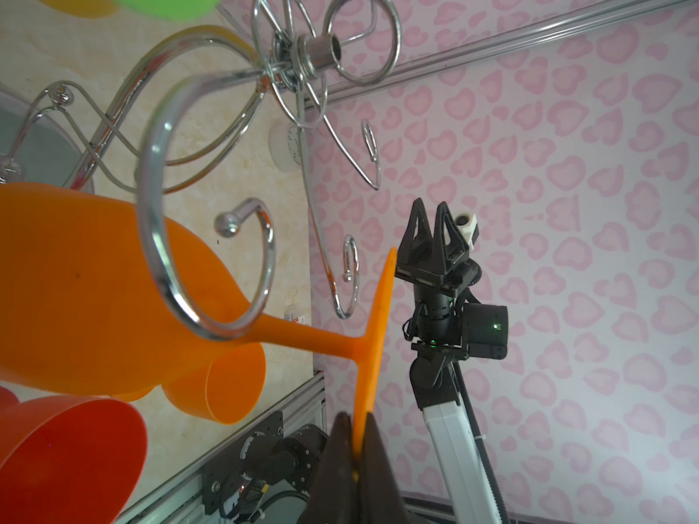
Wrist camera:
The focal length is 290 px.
Could you figure out which of the spot at (x=300, y=411) and the spot at (x=345, y=215) is farther away?
A: the spot at (x=345, y=215)
B: the spot at (x=300, y=411)
A: the spot at (x=345, y=215)
I want to know how far the spot at (x=4, y=86) is from the camera.
A: 68 mm
B: 549 mm
C: 137 mm
D: 274 mm
D: 274 mm
Given the spot at (x=269, y=82) and the spot at (x=493, y=211), return the one closer to the camera.
A: the spot at (x=493, y=211)
B: the spot at (x=269, y=82)
B: the spot at (x=269, y=82)
In this picture, how far from the camera is the spot at (x=694, y=104)?
A: 327 mm
B: 569 mm
C: 991 mm
B: 569 mm
camera to the spot at (x=596, y=304) distance pls
A: 626 mm
B: 359 mm
A: 626 mm
Measure the straight-line distance from the spot at (x=345, y=215) to the spot at (x=300, y=411).
A: 715 mm
B: 487 mm
B: 487 mm
